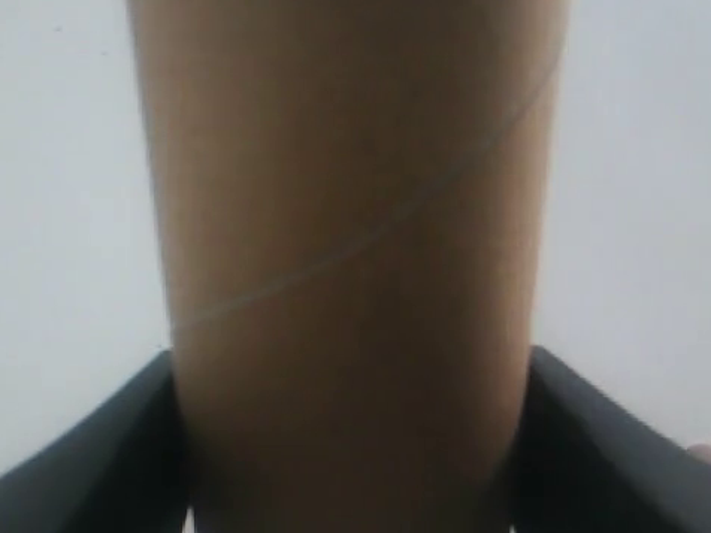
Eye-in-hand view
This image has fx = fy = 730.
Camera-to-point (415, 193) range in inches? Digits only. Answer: 3.2
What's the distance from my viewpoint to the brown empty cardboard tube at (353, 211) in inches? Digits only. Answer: 3.2
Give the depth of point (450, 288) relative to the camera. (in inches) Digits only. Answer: 3.4
